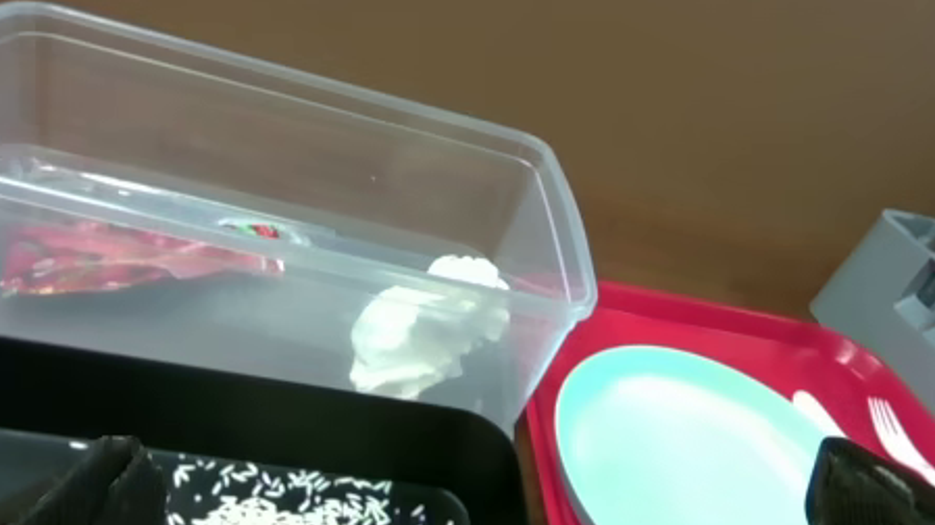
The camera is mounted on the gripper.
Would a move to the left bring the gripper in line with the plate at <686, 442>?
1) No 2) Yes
1) No
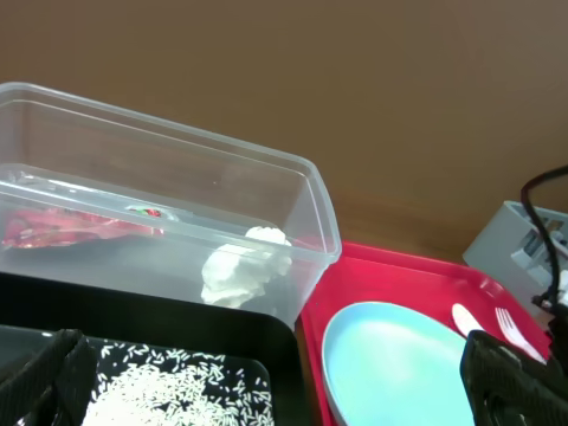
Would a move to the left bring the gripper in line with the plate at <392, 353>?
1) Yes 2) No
2) No
